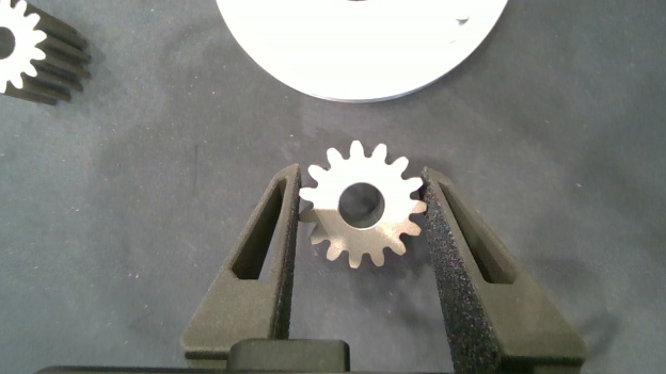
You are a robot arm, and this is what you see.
The distance between the lens and the point at (x=25, y=215) is 171 mm.
The z-distance from the camera to the point at (x=310, y=115) is 161 mm.
The real-world distance between the white carrier disc located at (x=362, y=50) and the point at (x=590, y=159) is approximately 114 mm.
